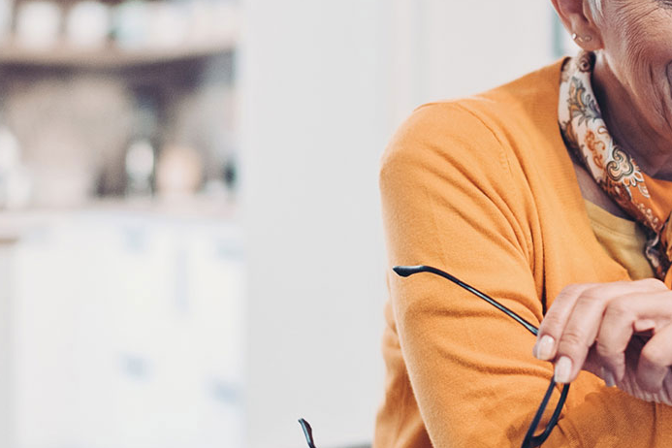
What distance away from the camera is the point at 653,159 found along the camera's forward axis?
3.92 ft

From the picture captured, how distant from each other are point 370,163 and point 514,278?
1188mm

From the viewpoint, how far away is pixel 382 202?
109cm

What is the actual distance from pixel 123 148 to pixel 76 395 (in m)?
1.27

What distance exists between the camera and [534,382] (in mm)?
953

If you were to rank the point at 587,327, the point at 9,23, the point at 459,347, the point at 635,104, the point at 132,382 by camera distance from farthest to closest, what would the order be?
the point at 9,23 → the point at 132,382 → the point at 635,104 → the point at 459,347 → the point at 587,327

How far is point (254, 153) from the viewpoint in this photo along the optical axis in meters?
2.37

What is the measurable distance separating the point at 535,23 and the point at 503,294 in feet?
4.10

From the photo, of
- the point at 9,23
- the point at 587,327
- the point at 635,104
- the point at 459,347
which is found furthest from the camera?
the point at 9,23

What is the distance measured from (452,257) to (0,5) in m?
4.75

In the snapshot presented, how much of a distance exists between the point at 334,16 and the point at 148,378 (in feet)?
8.36

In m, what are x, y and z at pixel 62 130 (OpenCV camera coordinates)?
(-1.23, -0.43, 5.74)

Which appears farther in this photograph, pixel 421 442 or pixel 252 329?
pixel 252 329

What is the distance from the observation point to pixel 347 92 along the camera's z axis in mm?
2223

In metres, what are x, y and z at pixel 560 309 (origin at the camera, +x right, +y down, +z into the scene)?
(0.14, 0.06, 0.77)

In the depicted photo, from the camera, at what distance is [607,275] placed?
112cm

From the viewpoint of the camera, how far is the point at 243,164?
2405mm

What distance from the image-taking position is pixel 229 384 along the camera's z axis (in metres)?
3.94

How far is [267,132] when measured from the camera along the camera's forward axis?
92.8 inches

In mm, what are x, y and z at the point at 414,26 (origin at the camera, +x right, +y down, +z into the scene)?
(136, -341, 2092)

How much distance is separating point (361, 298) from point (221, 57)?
3141 millimetres

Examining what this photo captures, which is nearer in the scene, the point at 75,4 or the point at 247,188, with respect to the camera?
the point at 247,188

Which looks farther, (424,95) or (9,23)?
(9,23)
